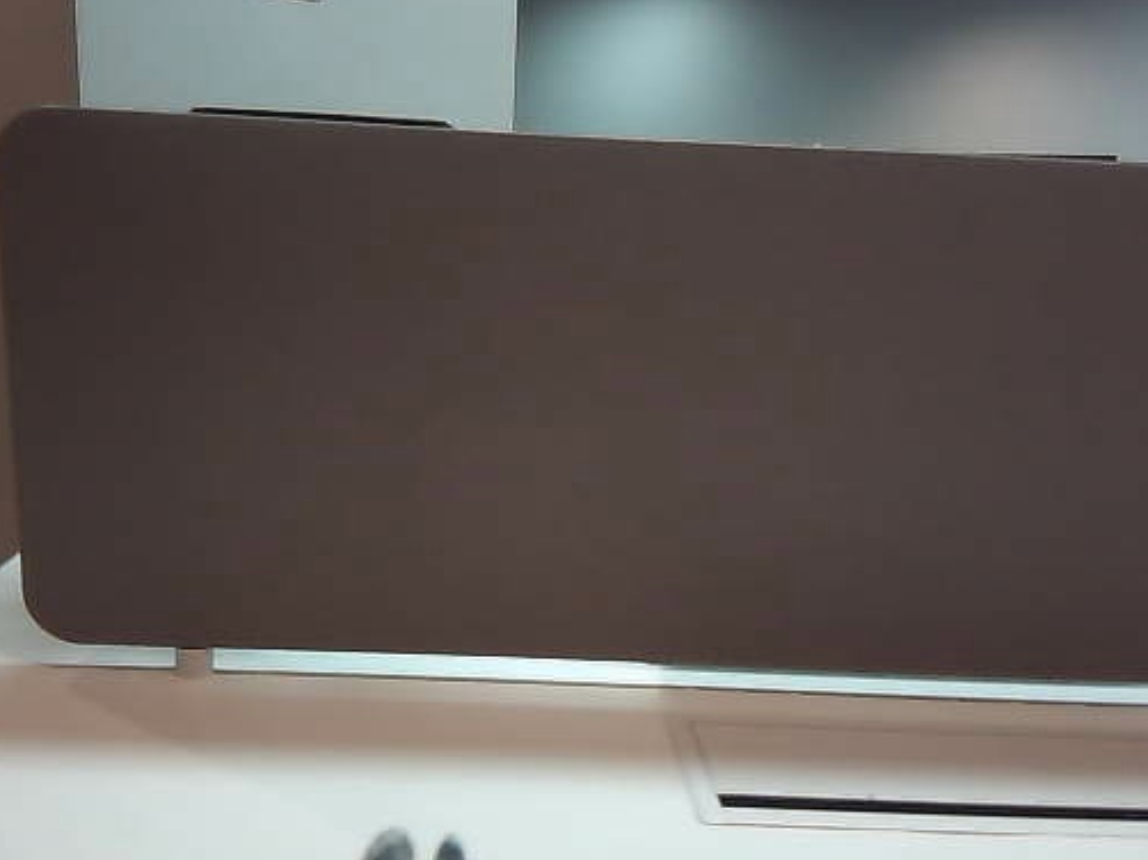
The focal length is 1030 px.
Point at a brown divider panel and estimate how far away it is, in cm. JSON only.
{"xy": [636, 396], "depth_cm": 61.8}
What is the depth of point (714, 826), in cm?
53.9
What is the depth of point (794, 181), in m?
0.579
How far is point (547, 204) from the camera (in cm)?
58.1
